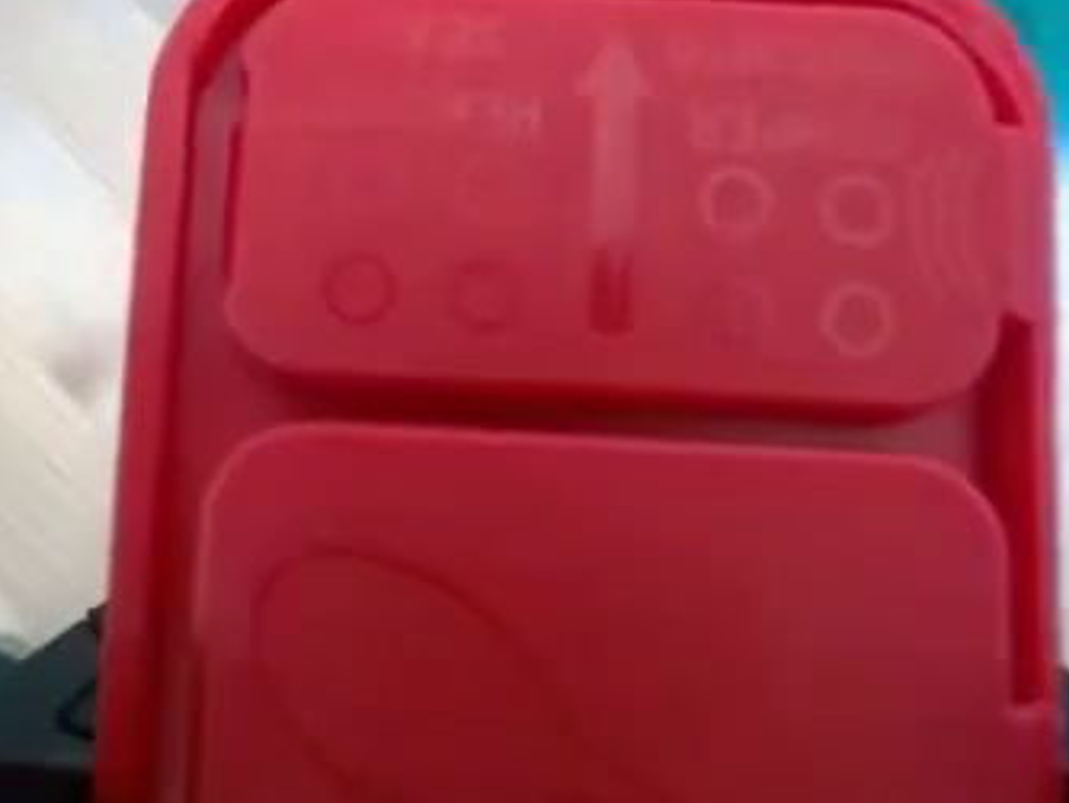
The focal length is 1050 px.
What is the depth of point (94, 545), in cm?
26.8
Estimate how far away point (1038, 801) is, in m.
0.053
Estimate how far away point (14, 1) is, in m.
0.311
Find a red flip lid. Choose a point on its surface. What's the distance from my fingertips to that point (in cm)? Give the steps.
Where the fingertips would meet: at (502, 538), depth: about 10.9 cm
Red flip lid: at (580, 398), depth: about 5.0 cm
Forward = object depth - fingertip depth = 5.0 - 10.9 = -5.9 cm
Right of the fingertips: about -0.2 cm
Down from the fingertips: about -1.7 cm
Straight-line distance = sqrt(forward^2 + right^2 + down^2) = sqrt((-5.9)^2 + (-0.2)^2 + (-1.7)^2) = 6.1 cm
